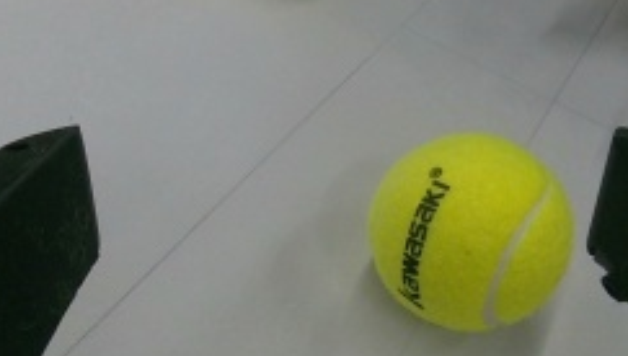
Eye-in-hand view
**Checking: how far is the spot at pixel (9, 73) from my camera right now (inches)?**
Looks like 10 inches.

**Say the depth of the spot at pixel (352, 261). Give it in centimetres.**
The camera is 22 centimetres from the spot at pixel (352, 261).

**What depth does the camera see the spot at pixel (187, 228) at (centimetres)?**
It's 22 centimetres away.

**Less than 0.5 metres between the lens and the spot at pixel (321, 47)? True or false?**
True.

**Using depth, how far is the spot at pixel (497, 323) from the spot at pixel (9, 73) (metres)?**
Estimated: 0.24 metres.

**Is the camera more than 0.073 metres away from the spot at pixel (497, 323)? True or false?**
True.

